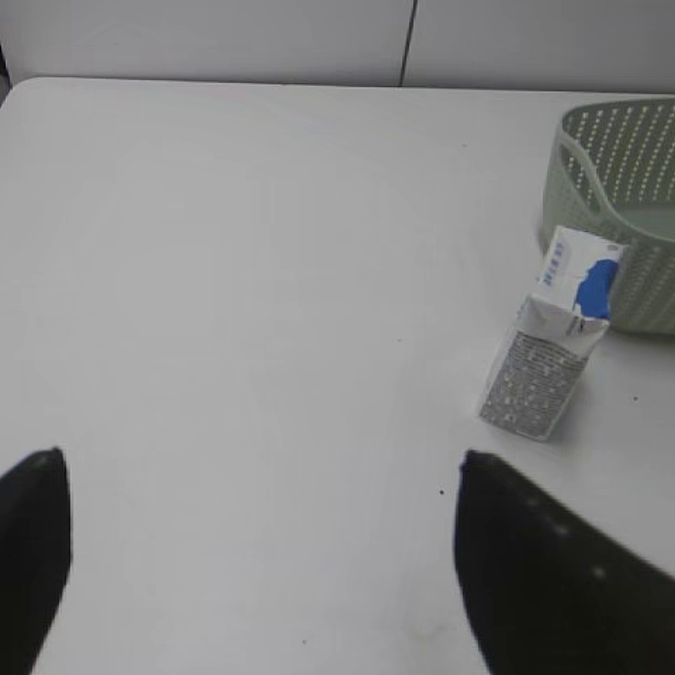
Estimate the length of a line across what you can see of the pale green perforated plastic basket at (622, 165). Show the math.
Real span ≈ 15.9 cm
Edge pixels: (618, 101), (618, 328)
Span in the image = 328 - 101 = 227 px
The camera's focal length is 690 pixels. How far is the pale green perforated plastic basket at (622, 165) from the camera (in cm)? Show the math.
Distance = focal length × real span / span in the image = 690 × 15.9 / 227 = 48.3 cm
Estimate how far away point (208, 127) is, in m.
0.64
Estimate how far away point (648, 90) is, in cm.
71.1
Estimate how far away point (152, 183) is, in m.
0.58
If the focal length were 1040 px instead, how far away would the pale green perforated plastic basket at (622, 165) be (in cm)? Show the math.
Distance = focal length × real span / span in the image = 1040 × 15.9 / 227 = 72.8 cm
